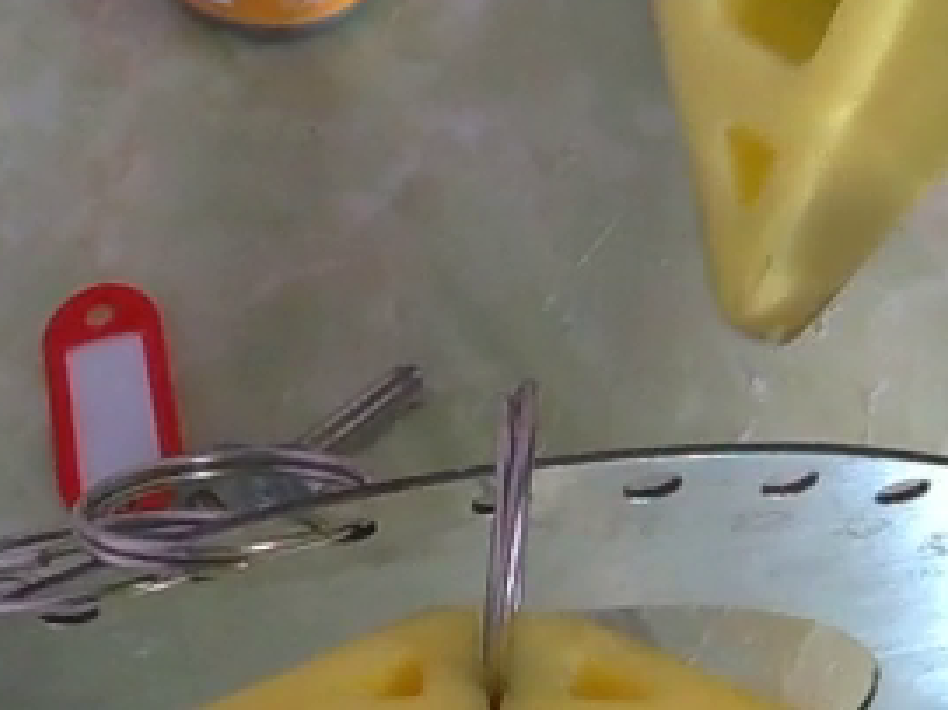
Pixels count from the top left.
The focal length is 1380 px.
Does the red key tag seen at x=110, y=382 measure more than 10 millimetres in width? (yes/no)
yes
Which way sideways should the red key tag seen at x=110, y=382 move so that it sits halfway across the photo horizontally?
right
